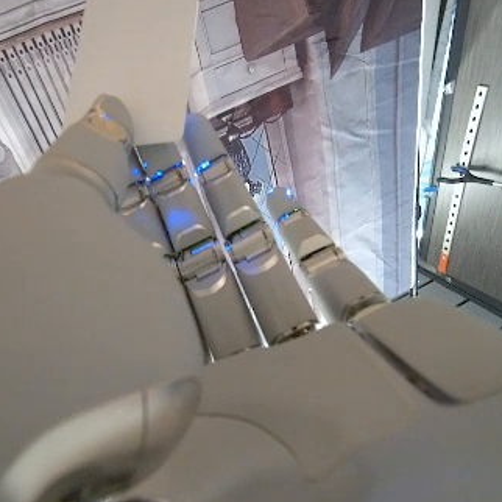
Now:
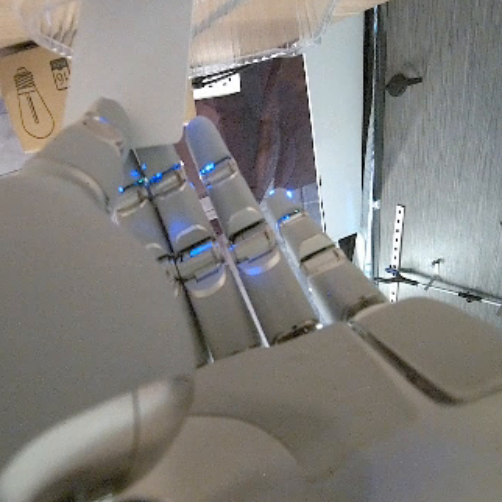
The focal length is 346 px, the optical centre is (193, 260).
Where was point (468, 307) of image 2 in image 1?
out of view
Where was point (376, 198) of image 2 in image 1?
[449, 79]
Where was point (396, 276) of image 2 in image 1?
[465, 176]
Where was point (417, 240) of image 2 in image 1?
[498, 129]
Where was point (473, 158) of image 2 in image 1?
out of view
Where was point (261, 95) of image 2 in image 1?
out of view
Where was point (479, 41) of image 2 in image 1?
out of view
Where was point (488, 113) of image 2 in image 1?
out of view
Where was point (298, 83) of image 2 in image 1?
out of view
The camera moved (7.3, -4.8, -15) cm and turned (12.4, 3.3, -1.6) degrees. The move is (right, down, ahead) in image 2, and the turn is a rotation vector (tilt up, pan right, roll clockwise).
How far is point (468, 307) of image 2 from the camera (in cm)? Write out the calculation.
In image 1: out of view, so can't triangulate
Estimated depth: about 157.7 cm
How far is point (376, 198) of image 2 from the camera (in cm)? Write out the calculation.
In image 1: (449, 79)
Lens distortion: small, but non-square pixels can throw off triangulation
Estimated depth: about 187.2 cm
